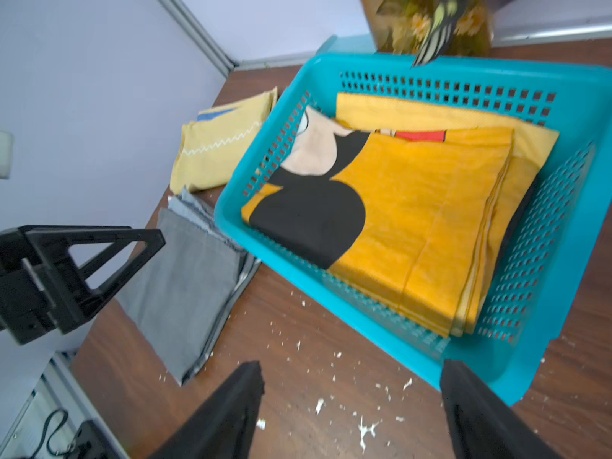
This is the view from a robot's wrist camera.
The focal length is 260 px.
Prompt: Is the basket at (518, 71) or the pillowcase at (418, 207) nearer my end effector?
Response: Looks like the pillowcase.

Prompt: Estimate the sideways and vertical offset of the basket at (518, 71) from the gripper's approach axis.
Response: You'd move 16.3 cm right and 10.3 cm up.

